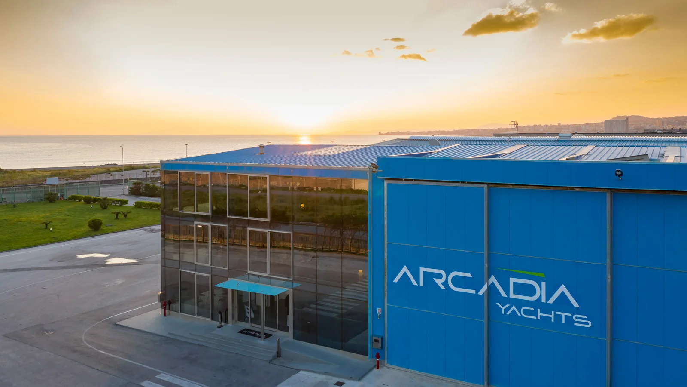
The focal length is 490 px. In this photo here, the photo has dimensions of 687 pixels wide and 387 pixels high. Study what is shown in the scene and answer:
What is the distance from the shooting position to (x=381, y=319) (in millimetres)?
22250

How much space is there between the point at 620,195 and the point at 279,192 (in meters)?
15.5

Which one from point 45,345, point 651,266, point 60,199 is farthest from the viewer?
point 60,199

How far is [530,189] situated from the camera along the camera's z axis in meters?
18.8

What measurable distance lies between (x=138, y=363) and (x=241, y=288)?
19.0ft

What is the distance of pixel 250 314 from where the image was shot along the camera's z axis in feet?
89.1

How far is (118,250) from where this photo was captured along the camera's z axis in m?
45.9

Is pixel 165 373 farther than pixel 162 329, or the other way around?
pixel 162 329

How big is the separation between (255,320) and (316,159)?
9.64 m

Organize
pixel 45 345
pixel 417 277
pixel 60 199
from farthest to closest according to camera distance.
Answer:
1. pixel 60 199
2. pixel 45 345
3. pixel 417 277

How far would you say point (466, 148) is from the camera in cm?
2697

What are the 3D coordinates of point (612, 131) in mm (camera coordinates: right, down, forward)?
(27336, -6251, 50000)

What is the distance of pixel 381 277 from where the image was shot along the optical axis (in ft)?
72.9

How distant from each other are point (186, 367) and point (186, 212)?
9643mm

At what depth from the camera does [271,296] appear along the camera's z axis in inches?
1028

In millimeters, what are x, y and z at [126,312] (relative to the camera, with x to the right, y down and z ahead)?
(-13282, 7265, 30156)

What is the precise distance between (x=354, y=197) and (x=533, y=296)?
8748mm

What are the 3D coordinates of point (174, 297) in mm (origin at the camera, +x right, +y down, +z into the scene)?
(-10035, 6200, 29344)

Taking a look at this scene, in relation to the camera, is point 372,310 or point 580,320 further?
point 372,310

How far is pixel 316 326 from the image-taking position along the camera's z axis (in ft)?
80.2

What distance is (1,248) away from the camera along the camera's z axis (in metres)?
46.5

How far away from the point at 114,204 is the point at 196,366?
5743cm
